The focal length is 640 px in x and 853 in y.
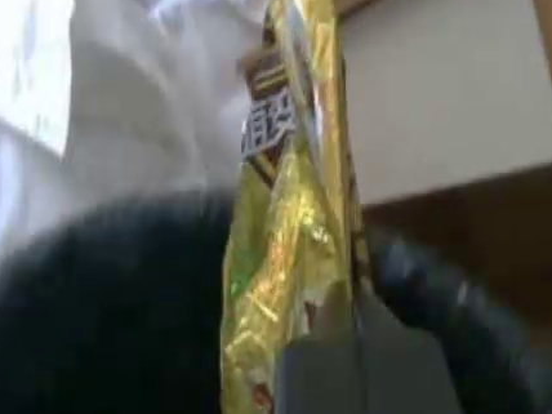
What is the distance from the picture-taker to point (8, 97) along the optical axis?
0.613m

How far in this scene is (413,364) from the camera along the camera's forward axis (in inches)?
4.32

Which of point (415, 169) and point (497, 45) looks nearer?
point (497, 45)

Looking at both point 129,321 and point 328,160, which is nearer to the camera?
point 328,160

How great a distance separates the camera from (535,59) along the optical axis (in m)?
0.485

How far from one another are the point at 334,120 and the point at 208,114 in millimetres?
662

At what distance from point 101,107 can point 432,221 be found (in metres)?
0.508

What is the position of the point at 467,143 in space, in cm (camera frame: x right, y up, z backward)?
(16.9, 4.1, -55.5)

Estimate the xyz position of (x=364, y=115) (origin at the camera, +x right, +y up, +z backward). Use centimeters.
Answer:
(8.9, 6.8, -63.4)

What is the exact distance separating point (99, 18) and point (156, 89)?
0.082 meters

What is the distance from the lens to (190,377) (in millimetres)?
239

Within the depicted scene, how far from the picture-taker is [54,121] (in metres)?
0.576

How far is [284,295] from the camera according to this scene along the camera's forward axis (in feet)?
0.452

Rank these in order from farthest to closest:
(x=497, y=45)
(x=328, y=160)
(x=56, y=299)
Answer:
(x=497, y=45)
(x=56, y=299)
(x=328, y=160)

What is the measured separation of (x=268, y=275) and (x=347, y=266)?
1.9 cm

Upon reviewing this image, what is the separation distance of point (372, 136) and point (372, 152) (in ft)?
0.047

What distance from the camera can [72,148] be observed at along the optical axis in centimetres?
65.2

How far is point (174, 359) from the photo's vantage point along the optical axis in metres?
0.236

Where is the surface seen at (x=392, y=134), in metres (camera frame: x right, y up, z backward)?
(0.114, 0.052, -0.618)

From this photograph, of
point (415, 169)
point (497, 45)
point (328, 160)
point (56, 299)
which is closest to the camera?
point (328, 160)

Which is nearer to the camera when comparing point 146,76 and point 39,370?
point 39,370

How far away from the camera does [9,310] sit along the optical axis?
22.2cm

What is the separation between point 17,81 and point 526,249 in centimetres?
69.4
